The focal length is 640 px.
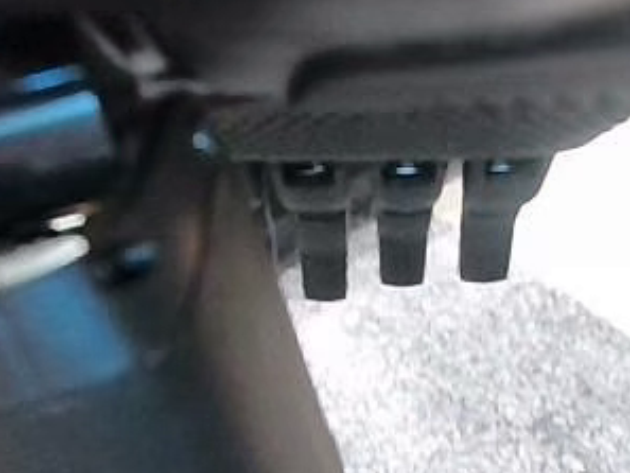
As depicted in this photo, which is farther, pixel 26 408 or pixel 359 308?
pixel 359 308

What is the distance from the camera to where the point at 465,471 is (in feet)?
1.469

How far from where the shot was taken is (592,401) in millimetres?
475

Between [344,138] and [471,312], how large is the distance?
1.684ft

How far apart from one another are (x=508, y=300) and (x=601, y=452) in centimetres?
16.6

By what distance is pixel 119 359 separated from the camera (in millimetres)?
59

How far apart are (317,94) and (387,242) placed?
91mm

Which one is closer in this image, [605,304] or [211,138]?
[211,138]

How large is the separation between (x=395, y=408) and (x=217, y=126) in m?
0.460

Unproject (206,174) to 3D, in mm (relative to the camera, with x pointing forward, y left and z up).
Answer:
(68, 11, 6)

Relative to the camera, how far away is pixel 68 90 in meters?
0.058

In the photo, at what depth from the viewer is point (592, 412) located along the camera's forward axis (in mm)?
468

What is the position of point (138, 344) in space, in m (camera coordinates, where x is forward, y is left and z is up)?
(0.060, 0.017, -0.010)

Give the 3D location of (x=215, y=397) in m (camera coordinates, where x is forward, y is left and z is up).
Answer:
(0.066, 0.010, -0.017)

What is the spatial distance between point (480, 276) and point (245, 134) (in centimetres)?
9.0

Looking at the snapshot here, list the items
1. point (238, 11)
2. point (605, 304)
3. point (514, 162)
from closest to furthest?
point (238, 11) < point (514, 162) < point (605, 304)

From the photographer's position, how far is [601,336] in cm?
52.2

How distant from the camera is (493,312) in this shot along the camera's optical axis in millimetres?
561

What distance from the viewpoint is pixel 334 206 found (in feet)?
0.464

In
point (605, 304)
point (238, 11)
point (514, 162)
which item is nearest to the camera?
point (238, 11)

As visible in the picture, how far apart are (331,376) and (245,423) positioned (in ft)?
1.549

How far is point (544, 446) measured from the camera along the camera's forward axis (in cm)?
45.3

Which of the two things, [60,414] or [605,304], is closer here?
[60,414]
